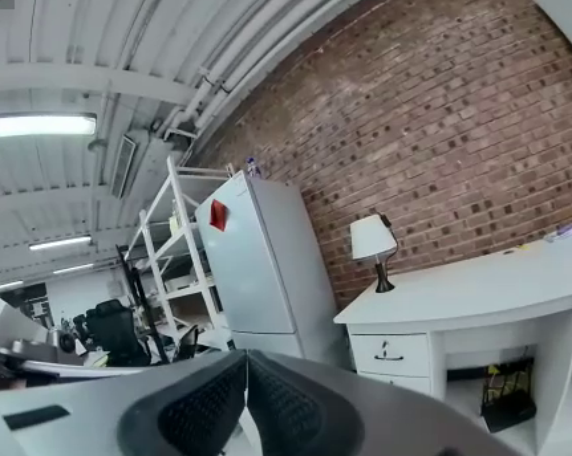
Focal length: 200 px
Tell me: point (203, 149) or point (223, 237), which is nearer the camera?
point (223, 237)
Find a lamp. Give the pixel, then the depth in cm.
(373, 240), 92.8 centimetres
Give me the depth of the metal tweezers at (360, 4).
not found
